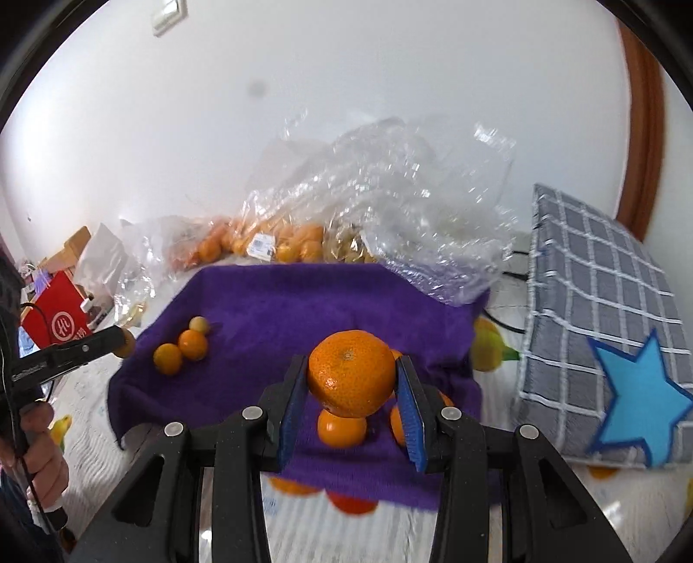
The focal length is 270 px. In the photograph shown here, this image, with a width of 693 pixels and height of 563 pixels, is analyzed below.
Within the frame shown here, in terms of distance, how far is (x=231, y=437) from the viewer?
0.064 metres

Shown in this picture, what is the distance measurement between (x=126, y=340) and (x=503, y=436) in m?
0.245

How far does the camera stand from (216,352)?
250 mm

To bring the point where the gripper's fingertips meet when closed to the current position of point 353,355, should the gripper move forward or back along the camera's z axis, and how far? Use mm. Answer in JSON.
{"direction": "back", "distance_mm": 23}

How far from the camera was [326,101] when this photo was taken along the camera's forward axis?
0.318 m

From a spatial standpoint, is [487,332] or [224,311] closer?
[487,332]

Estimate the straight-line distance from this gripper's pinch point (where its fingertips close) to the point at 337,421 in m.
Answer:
0.054

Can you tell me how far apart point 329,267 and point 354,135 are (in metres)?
0.207

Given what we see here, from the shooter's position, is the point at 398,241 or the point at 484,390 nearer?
the point at 484,390

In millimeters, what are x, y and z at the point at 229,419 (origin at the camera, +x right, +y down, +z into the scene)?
(-39, 40, 72)

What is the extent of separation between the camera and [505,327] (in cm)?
23.4

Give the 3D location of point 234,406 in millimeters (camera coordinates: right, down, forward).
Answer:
(-101, 96, 200)

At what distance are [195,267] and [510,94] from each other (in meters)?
0.575

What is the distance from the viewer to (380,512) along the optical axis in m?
0.129

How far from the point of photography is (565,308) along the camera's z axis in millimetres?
190

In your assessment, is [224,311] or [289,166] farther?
[289,166]

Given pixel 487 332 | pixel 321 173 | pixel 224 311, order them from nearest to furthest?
pixel 487 332
pixel 224 311
pixel 321 173

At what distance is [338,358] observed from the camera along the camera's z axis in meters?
0.106

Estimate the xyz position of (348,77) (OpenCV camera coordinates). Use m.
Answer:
(-0.005, -0.311, 0.289)

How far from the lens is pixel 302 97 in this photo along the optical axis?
12.50 inches

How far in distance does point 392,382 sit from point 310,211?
0.326 m

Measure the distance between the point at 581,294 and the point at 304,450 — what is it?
0.948ft

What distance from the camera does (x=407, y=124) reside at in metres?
0.324

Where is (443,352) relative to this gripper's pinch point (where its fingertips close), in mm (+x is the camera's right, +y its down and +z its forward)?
(69, 8, 64)

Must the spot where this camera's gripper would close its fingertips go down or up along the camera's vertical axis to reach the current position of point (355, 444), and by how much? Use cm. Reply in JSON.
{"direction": "down", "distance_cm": 6.1}

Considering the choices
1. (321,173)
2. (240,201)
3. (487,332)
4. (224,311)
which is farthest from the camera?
(240,201)

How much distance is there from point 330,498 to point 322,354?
116 millimetres
